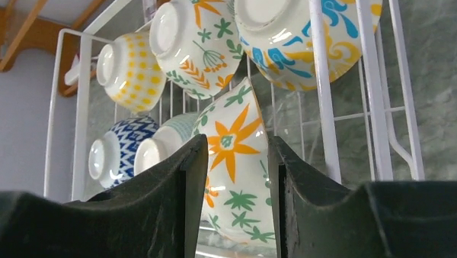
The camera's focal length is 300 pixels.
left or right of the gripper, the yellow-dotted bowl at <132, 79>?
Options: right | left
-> left
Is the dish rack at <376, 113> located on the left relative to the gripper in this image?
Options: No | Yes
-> No
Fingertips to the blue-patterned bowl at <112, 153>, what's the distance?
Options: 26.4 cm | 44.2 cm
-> 26.4 cm
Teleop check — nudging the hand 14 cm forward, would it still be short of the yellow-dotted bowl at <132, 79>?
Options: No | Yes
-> Yes
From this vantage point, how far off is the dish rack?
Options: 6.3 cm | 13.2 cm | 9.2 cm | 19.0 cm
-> 13.2 cm
